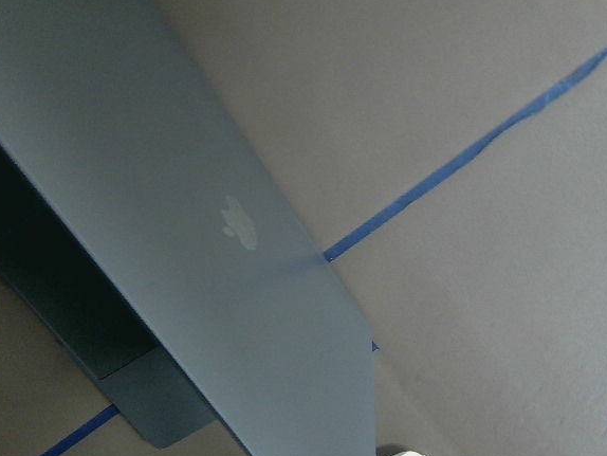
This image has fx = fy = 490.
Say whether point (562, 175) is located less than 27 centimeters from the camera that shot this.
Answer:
no
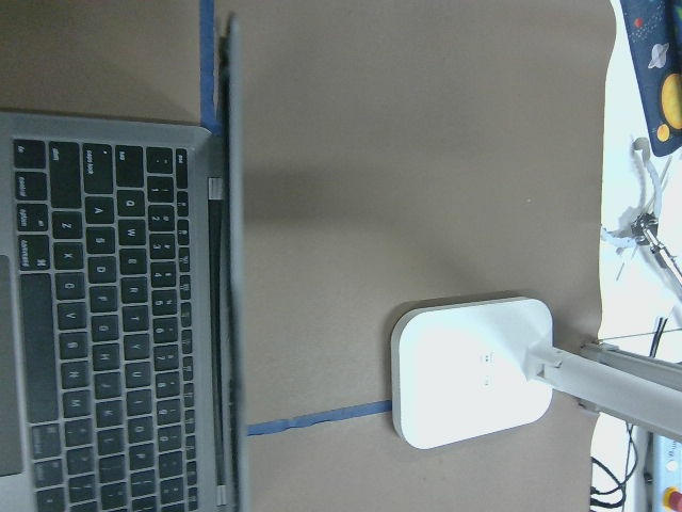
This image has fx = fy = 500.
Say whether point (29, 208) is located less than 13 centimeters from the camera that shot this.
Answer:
no
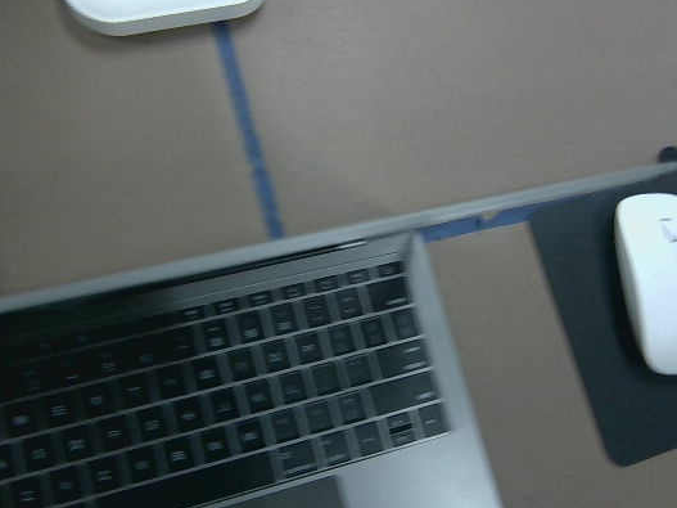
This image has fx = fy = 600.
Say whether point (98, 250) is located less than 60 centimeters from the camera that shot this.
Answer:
yes
